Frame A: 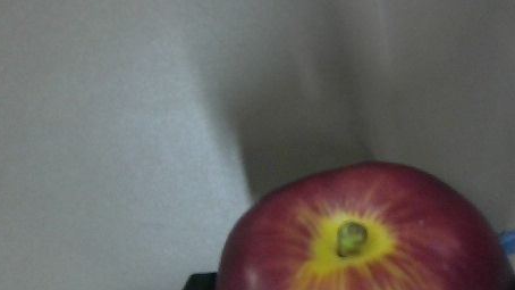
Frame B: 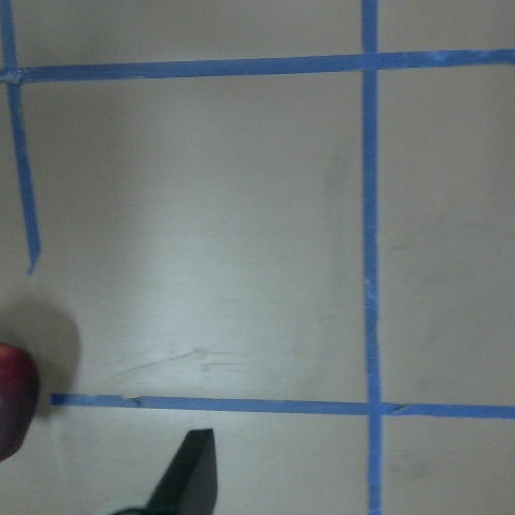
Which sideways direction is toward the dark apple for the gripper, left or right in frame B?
left

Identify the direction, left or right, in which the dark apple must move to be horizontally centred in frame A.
left

